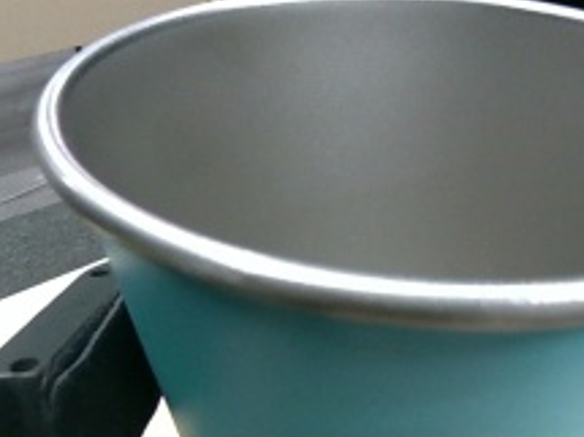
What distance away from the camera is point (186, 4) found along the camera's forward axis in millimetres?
1590

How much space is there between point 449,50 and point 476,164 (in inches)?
0.85

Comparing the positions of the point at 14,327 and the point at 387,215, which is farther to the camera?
the point at 14,327

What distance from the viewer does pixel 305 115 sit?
10.9cm

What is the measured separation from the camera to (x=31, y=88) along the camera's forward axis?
82.32 inches

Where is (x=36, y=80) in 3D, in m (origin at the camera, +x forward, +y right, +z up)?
(2.140, -0.884, 0.480)

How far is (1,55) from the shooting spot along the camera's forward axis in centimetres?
143.4

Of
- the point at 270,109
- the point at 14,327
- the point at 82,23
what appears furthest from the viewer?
the point at 82,23

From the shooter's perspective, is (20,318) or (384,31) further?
(20,318)

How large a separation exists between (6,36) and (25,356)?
1545 millimetres

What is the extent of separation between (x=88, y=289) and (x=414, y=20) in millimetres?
71

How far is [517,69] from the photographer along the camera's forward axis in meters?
0.098

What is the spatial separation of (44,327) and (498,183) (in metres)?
0.079

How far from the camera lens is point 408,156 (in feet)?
0.380

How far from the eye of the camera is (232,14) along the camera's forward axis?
0.097 m

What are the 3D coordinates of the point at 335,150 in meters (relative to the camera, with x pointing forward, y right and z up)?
(0.115, 0.009, 0.013)

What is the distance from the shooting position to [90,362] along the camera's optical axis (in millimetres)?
75

